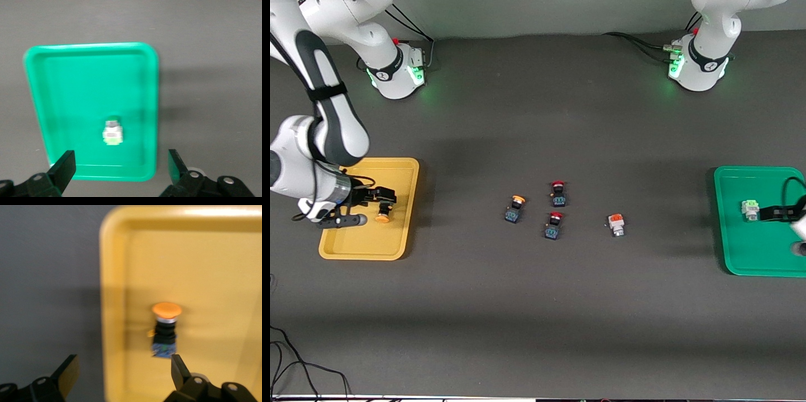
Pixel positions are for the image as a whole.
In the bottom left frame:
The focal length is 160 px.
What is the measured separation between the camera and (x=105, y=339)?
0.252 m

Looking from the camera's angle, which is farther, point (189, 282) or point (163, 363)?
point (163, 363)

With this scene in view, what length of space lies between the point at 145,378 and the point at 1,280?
0.316 m

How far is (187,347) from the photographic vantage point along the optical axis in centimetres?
25.5

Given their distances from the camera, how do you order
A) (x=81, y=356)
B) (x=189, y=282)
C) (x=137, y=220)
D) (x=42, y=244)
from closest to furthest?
(x=137, y=220)
(x=189, y=282)
(x=42, y=244)
(x=81, y=356)

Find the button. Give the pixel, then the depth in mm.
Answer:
(164,330), 219 mm

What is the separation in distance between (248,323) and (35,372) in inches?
16.27

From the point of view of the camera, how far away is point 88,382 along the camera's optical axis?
32.2cm

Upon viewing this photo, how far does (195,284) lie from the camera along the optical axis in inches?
8.79

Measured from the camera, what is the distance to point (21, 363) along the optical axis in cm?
34.2

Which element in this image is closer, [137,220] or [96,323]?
[137,220]

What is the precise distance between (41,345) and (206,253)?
33.7 cm

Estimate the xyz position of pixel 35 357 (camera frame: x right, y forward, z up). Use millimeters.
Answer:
(-202, 328, -112)

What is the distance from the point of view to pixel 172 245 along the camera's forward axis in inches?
8.38

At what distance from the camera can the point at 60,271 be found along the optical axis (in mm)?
259

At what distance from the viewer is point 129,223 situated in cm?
19.9

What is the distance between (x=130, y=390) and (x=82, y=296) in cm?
19.9

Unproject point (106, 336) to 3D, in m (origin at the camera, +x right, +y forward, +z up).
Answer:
(-0.041, 0.250, -0.051)
